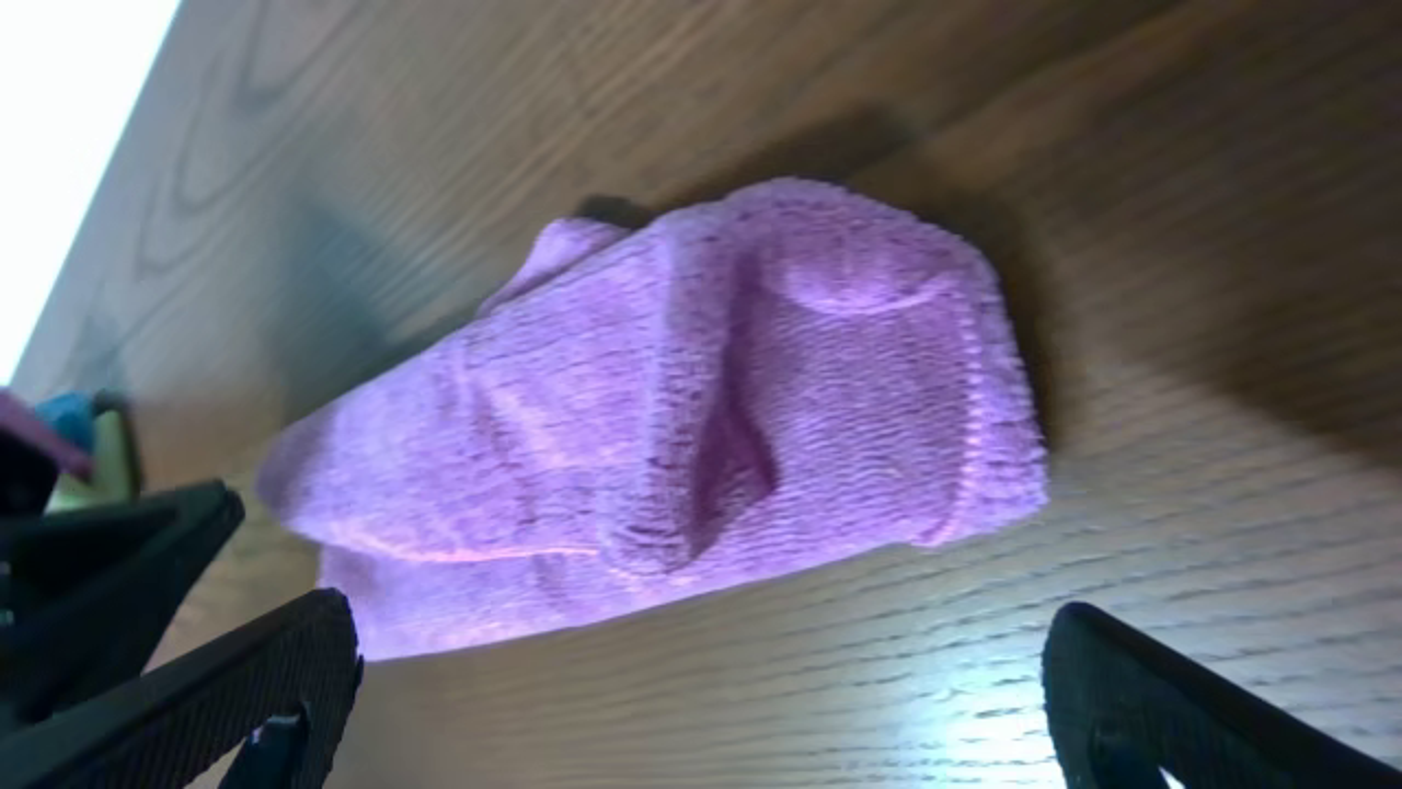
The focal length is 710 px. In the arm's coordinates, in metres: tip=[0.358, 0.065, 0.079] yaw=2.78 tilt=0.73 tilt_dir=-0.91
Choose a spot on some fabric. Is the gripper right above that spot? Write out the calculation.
Fabric: pixel (724, 406)
Going straight down, the gripper lands at: (899, 536)
Error right in the image ≈ -0.038 m
Error up in the image ≈ 0.026 m
Image right, in the arm's axes = (cos(yaw), sin(yaw)) = (cos(2.78), sin(2.78)) = (-0.935, 0.354)
Image up, in the arm's axes = (-sin(yaw), cos(yaw)) = (-0.354, -0.935)
Move = error right × image right + error up × image up = -0.038 × (-0.935, 0.354) + 0.026 × (-0.354, -0.935) = (0.026, -0.038) m
Goal = tip + move = (0.358, 0.065) + (0.026, -0.038) = (0.384, 0.027) m
Distance to move = √(0.026² + (-0.038)²) = 0.046 m
Lined up (within 0.02 m)? 0.046 ≥ 0.02, so no
